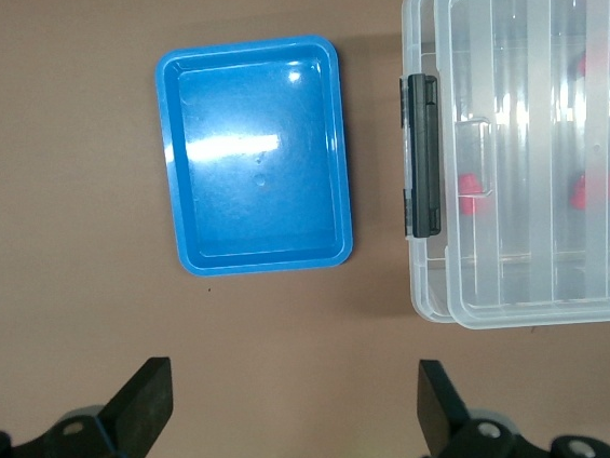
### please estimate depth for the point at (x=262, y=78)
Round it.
roughly 62 cm

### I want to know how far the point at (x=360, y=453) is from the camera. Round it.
roughly 70 cm

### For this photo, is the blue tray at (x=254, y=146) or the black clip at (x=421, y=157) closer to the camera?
the black clip

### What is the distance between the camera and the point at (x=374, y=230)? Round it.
roughly 64 cm

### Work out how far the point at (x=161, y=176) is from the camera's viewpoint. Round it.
roughly 65 cm

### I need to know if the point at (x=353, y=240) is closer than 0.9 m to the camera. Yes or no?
yes

